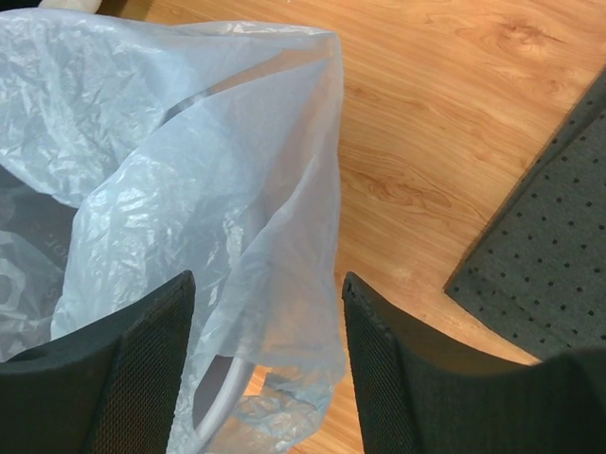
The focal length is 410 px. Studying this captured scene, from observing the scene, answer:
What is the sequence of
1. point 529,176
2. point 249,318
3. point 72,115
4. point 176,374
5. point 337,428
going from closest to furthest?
1. point 176,374
2. point 249,318
3. point 72,115
4. point 529,176
5. point 337,428

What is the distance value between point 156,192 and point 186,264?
0.032 metres

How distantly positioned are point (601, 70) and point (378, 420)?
43.3 centimetres

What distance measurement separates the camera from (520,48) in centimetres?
39.7

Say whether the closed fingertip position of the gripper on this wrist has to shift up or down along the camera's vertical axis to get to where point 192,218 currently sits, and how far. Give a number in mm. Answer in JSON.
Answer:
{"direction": "up", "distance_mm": 22}

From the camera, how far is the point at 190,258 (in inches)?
6.48

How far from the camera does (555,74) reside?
392mm

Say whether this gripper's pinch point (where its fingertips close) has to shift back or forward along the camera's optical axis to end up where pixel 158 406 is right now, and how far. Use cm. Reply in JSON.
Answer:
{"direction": "back", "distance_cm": 4.6}

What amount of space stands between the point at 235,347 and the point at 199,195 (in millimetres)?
62

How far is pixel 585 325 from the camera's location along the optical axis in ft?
1.212

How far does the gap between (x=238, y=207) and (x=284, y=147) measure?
0.122 ft

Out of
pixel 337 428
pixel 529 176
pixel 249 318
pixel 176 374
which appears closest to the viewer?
pixel 176 374

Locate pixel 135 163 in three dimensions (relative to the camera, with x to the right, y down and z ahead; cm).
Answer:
(-6.9, -2.6, 16.4)

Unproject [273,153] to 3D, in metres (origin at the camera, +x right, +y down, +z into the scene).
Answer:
(-0.013, -0.032, 0.175)

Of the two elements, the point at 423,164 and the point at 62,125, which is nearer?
the point at 62,125

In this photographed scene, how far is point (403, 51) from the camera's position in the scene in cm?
41.6

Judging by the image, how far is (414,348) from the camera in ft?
0.257

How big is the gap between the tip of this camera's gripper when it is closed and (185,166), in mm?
58

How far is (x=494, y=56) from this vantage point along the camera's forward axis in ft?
1.315

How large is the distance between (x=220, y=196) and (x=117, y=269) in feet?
0.172

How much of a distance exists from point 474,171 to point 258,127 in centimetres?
29.9

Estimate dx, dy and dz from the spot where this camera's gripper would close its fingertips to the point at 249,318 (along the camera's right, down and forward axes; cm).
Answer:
(-0.9, 1.8, 1.5)

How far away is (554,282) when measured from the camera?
0.373 metres

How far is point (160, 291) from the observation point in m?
0.116

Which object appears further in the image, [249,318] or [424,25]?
[424,25]

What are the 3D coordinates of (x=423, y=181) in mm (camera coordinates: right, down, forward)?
(121, -46, 415)

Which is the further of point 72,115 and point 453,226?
point 453,226
